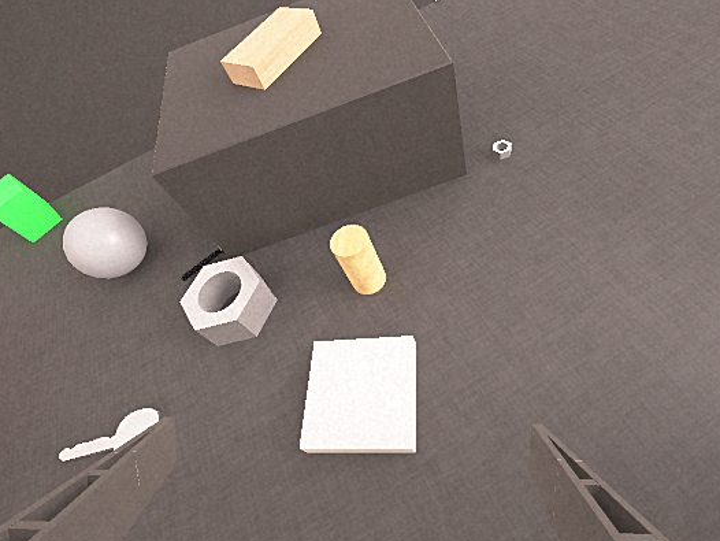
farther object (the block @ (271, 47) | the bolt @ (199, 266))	The bolt
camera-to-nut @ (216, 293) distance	23.7 centimeters
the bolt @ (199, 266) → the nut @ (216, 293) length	3.2 centimeters
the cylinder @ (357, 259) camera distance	19.3 centimeters
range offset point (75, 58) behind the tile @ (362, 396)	37.2 centimeters
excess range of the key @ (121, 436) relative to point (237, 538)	3.7 centimeters
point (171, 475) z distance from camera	19.8 centimeters
